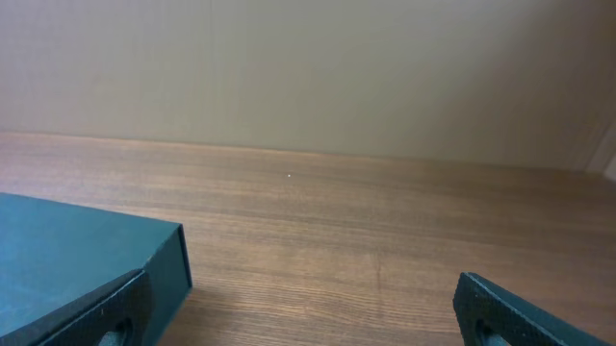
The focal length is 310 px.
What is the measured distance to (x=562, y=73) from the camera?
533mm

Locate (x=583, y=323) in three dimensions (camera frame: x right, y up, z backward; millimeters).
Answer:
(273, -149, -304)

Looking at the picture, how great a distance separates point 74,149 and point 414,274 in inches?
25.19

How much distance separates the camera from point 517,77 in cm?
54.2

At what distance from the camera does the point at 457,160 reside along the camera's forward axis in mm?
625

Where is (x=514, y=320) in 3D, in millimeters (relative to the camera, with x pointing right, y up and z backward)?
(47, -33, -69)

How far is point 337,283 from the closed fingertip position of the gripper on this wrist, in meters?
0.26

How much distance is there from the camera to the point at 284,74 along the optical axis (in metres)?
0.57

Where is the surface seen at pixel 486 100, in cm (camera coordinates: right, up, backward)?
(33.1, 13.1, -56.5)

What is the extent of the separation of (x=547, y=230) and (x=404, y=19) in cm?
38.5

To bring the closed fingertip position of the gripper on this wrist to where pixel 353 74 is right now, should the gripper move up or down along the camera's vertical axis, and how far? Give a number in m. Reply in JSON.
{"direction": "up", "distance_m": 0.210}

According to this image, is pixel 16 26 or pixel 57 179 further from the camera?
pixel 16 26

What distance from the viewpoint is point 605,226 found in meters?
0.45

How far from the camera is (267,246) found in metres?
0.38

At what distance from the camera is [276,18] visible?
52.4 cm

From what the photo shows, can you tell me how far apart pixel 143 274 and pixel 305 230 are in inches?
12.91

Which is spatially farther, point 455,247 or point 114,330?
point 455,247

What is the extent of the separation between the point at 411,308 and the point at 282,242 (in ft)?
0.53

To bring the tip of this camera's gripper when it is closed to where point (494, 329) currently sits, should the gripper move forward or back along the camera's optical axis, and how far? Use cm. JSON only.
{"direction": "back", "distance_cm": 1.8}

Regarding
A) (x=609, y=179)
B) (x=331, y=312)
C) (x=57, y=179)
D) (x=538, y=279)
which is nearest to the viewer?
(x=331, y=312)

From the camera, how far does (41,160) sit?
548 mm

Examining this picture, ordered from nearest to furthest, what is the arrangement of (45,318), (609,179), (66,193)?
(45,318)
(66,193)
(609,179)

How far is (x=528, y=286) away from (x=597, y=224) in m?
0.22

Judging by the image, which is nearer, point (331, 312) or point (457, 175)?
point (331, 312)

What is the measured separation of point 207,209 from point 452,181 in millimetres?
417

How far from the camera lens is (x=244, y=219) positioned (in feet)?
1.40

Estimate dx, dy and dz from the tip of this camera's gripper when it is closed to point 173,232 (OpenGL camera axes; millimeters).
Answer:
(-115, -18, -178)
